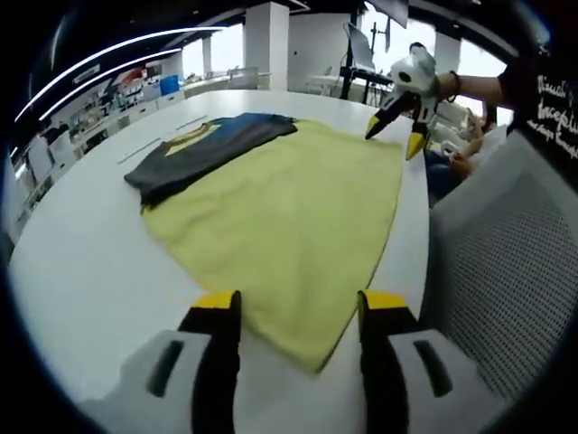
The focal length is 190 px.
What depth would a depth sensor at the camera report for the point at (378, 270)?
From the viewpoint of this photo, the point at (378, 270) is 14.4cm away.
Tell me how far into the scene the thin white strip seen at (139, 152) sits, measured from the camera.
The thin white strip seen at (139, 152) lies at roughly 31.9cm from the camera.
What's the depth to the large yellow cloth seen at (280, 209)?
Along the camera's viewing axis, the large yellow cloth seen at (280, 209) is 19.1cm out.
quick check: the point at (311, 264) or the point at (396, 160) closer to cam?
Of the point at (311, 264) and the point at (396, 160), the shallower in depth is the point at (311, 264).
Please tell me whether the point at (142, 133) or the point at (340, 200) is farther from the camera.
As for the point at (142, 133) and the point at (340, 200), the farther away is the point at (142, 133).
